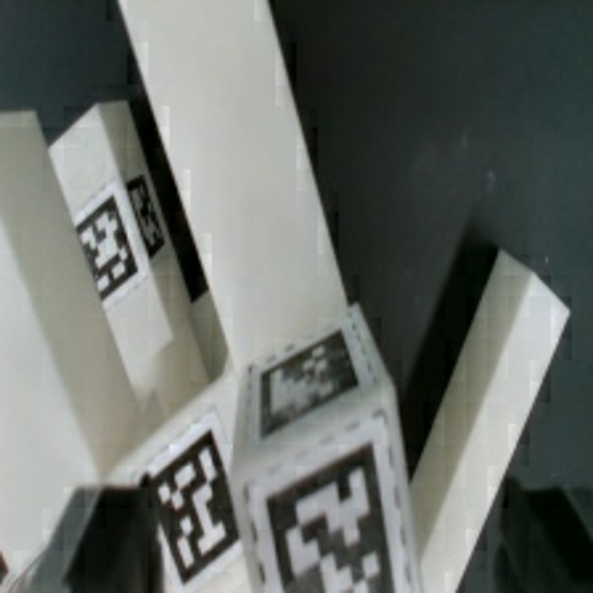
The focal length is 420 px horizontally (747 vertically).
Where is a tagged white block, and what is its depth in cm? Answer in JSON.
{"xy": [319, 480], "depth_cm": 7.3}
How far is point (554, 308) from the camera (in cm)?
18.0
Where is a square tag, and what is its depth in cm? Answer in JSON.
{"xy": [189, 483], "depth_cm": 11.3}
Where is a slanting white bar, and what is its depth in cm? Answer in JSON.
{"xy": [517, 326], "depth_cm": 18.1}
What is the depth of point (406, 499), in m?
0.075
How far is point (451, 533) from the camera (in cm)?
19.4
